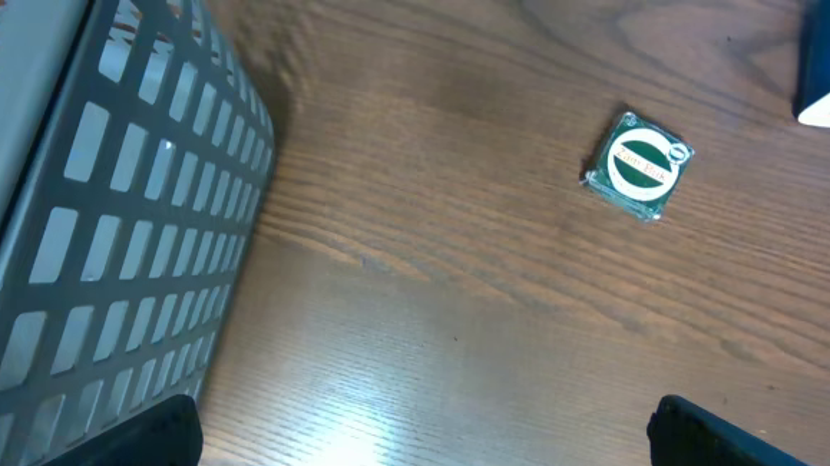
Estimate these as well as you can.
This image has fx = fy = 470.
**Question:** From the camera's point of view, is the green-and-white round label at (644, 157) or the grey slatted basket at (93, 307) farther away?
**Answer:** the green-and-white round label

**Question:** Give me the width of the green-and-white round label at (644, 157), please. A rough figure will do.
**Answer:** roughly 0.06 metres

